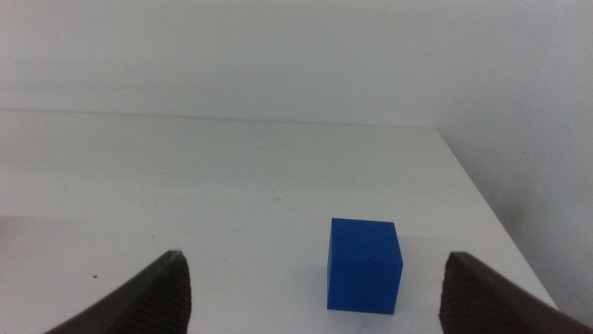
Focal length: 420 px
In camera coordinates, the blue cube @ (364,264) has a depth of 286 millimetres.
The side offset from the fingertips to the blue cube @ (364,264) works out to 41 millimetres right.
